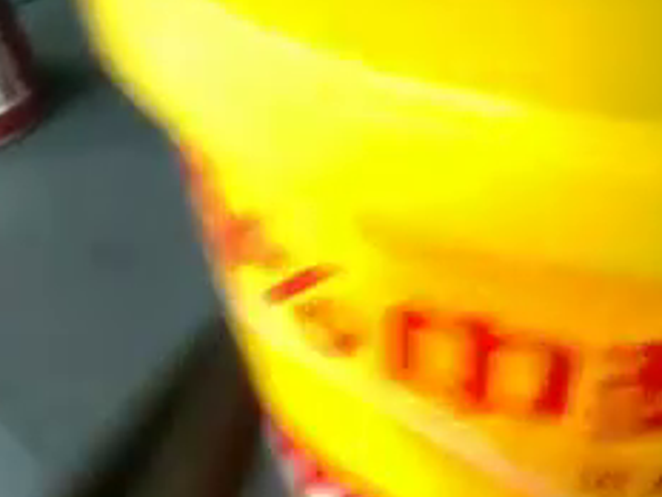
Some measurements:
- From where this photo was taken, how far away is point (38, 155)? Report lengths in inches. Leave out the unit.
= 15.5
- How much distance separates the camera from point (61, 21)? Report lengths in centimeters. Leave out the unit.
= 46.4
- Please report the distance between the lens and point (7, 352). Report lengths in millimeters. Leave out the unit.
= 322
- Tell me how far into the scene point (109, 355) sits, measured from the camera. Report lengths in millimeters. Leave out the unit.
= 315
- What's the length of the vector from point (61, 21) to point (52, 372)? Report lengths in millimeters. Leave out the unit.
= 206
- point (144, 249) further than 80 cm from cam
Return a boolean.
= false
